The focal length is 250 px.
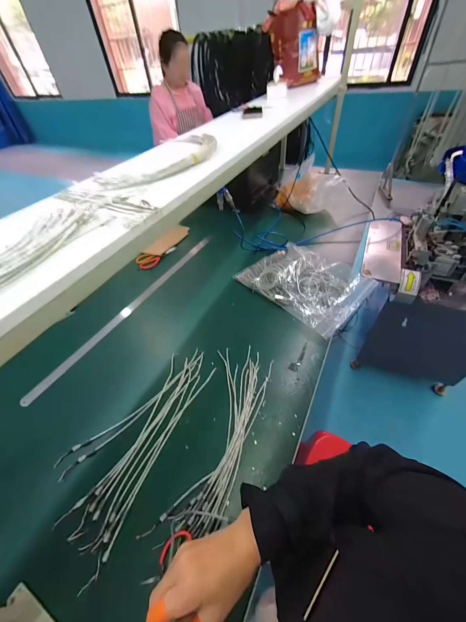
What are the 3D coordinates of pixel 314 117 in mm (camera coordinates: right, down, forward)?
(521, -1236, 1586)

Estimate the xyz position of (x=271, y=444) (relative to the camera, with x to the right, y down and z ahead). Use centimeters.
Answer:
(9.6, 33.6, 62.3)

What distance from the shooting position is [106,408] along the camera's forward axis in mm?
841

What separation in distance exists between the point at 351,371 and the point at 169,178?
4.487ft

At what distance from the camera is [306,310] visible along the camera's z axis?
0.876 m

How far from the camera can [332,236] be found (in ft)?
4.295

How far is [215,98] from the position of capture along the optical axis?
209.2 cm

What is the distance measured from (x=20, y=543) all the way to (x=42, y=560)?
0.233 feet

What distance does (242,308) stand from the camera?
95.3 cm

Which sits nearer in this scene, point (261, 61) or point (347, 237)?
point (347, 237)

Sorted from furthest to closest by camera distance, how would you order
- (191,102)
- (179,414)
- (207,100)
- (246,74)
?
(207,100), (246,74), (191,102), (179,414)

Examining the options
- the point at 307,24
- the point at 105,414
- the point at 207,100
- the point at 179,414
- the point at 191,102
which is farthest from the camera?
the point at 207,100

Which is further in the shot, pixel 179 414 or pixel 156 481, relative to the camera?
pixel 179 414

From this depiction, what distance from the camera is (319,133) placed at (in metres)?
1.623

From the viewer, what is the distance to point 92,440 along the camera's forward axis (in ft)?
2.173

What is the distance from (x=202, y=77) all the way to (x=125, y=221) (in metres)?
2.340

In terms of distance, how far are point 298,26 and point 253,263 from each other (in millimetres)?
1156

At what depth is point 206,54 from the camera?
191.0 cm

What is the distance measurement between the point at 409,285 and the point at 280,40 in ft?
4.385

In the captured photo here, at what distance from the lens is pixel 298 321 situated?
857 millimetres

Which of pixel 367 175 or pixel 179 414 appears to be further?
pixel 367 175

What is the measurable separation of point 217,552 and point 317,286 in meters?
0.848

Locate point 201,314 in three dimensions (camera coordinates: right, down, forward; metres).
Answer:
(-0.134, 0.013, 1.067)
